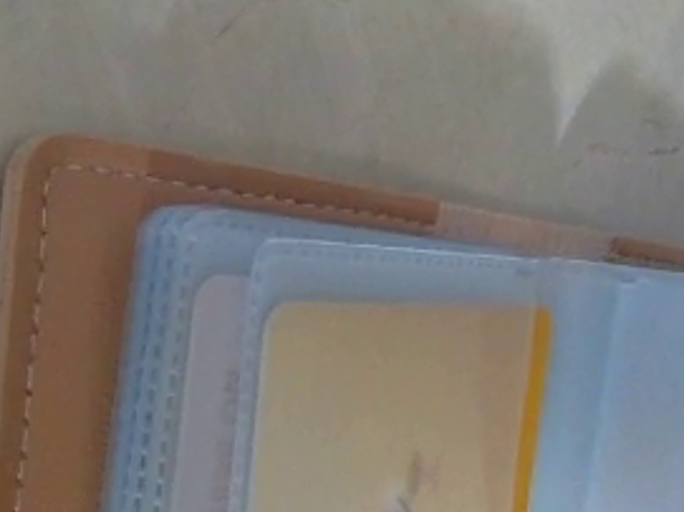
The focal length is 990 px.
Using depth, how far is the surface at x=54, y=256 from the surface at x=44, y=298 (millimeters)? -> 4 mm
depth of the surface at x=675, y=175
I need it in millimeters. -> 182 mm
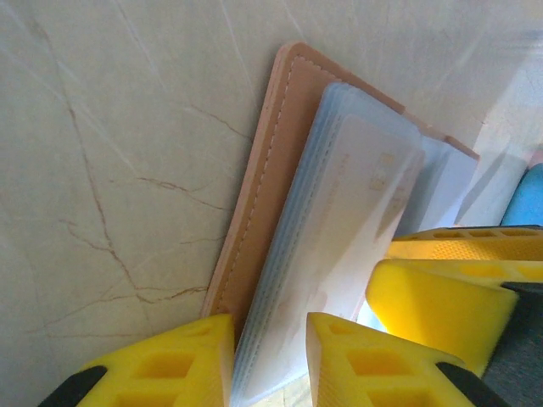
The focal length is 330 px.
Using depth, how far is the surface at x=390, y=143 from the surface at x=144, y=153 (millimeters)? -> 72 mm
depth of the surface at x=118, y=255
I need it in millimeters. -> 67 mm
